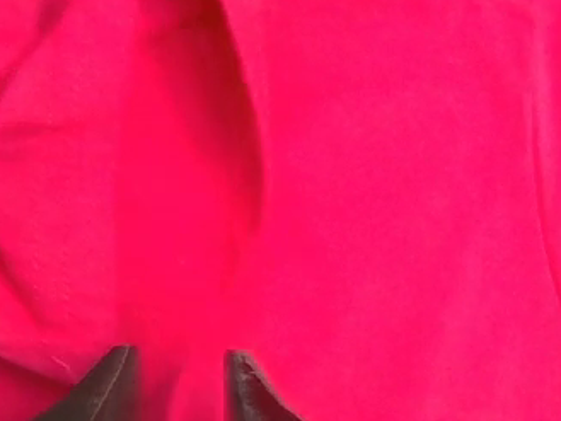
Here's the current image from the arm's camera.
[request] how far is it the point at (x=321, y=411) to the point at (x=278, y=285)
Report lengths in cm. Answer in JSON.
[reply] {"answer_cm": 3.8}
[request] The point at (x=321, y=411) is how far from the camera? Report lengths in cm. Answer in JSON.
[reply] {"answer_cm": 18.7}
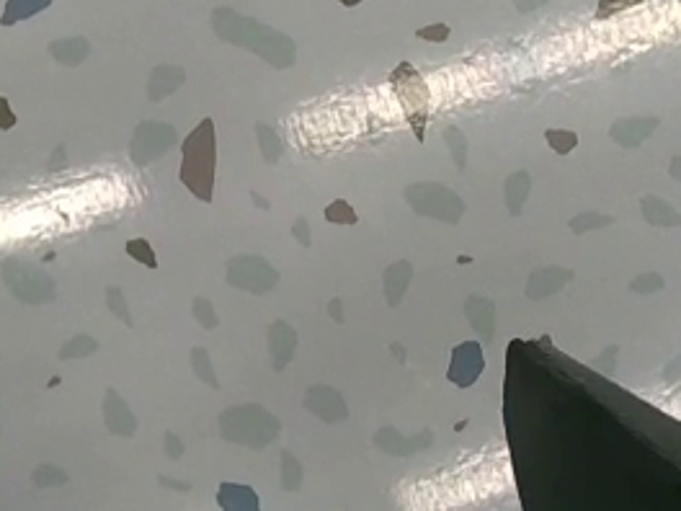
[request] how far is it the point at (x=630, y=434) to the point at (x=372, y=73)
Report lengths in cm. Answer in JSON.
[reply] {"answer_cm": 24.4}
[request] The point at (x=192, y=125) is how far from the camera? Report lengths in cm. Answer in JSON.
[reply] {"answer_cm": 33.3}
